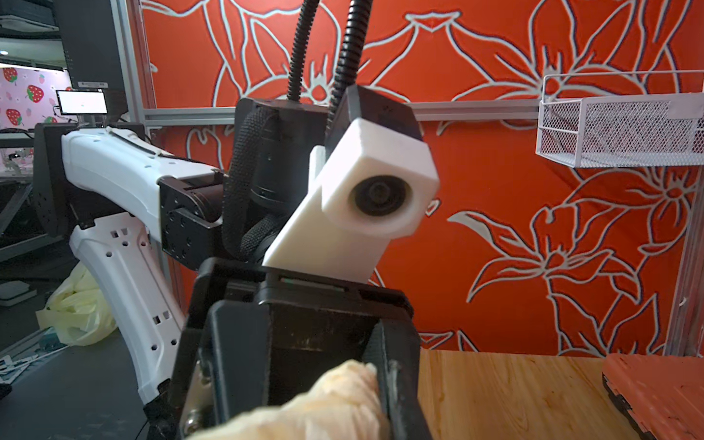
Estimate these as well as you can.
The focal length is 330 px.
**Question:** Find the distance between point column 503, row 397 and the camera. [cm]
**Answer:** Maybe 51.5 cm.

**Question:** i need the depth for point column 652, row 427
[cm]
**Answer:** Maybe 40.1 cm.

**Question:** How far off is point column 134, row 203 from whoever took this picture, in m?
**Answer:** Its depth is about 0.303 m.

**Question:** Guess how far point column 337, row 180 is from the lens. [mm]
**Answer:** It's 115 mm away.

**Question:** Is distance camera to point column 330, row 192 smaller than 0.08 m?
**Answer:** No

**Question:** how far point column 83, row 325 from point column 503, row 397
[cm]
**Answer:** That's roughly 79.2 cm.

